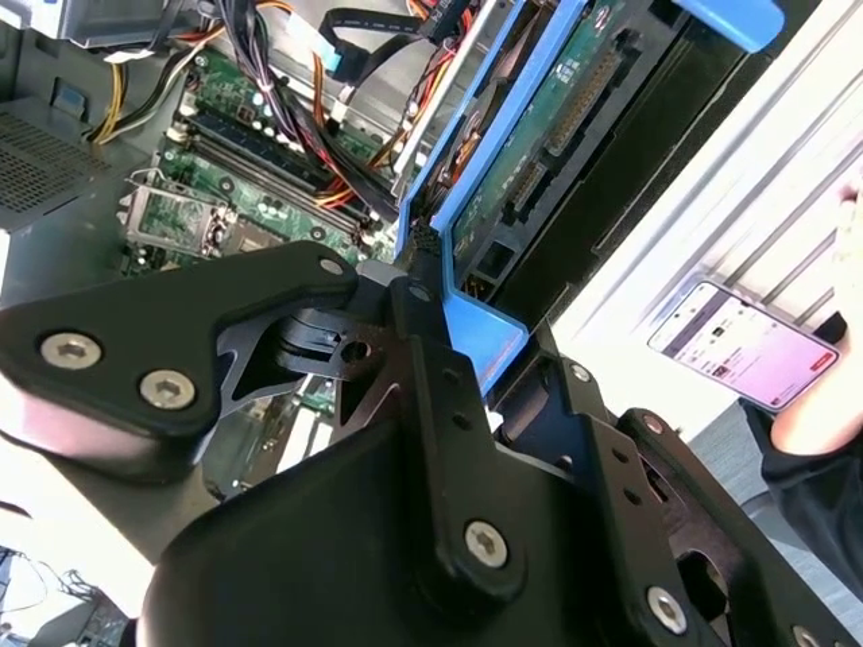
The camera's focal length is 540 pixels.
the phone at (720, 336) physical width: 0.076 meters
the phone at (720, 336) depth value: 0.455 meters
